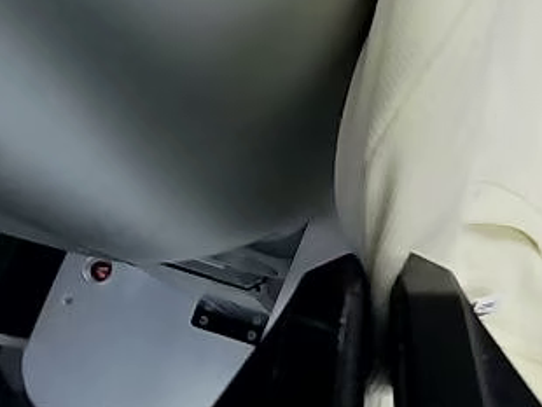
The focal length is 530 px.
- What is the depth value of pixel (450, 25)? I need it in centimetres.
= 7.8
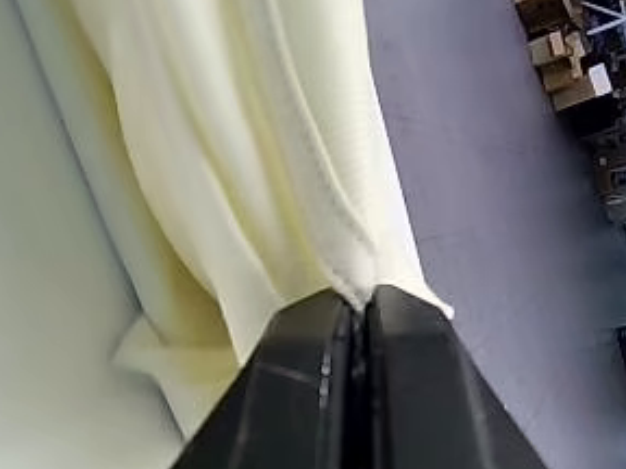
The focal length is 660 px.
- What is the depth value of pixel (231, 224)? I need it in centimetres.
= 10.8
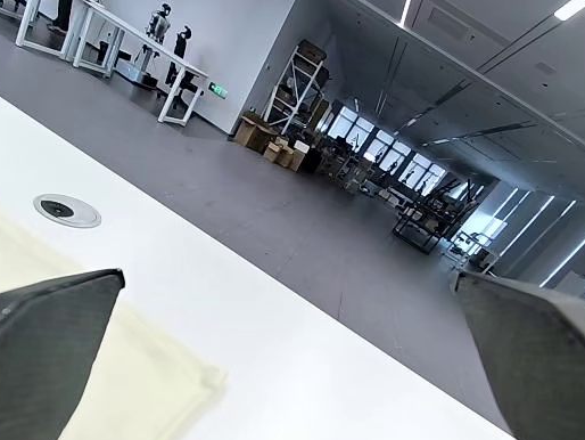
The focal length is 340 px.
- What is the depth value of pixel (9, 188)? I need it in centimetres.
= 33.5
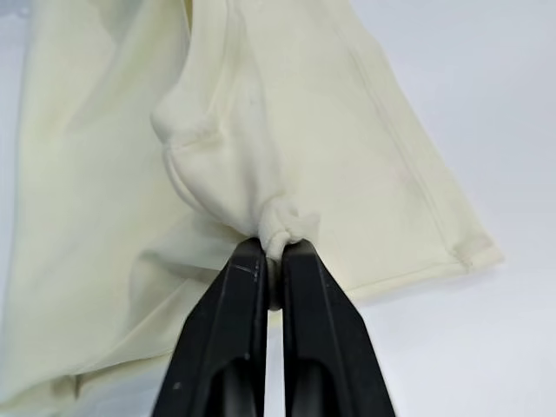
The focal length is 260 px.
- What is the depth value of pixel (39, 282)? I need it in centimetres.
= 14.3
